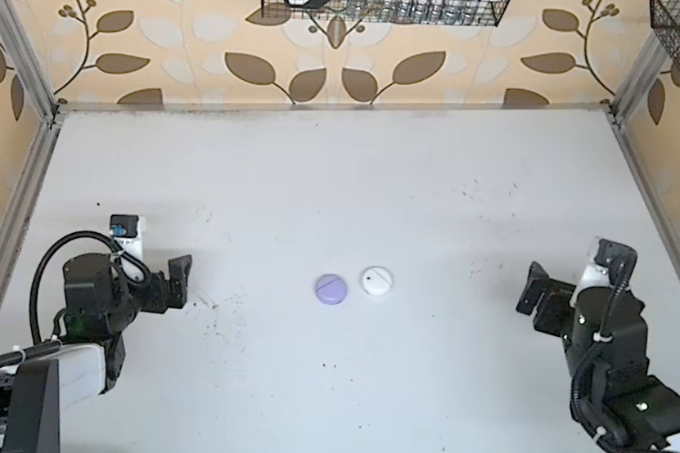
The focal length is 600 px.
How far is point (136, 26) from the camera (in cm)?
111.3
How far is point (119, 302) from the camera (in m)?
0.76
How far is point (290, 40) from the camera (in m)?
1.14
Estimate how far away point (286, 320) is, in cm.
93.6
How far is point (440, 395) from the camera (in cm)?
86.7
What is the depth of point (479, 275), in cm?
98.9
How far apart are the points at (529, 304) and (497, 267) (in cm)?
22.4
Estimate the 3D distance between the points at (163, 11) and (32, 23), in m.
0.25
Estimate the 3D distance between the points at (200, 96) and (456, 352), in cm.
70.0
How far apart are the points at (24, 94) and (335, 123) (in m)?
0.63
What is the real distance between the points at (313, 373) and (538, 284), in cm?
34.4
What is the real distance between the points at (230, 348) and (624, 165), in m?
0.80
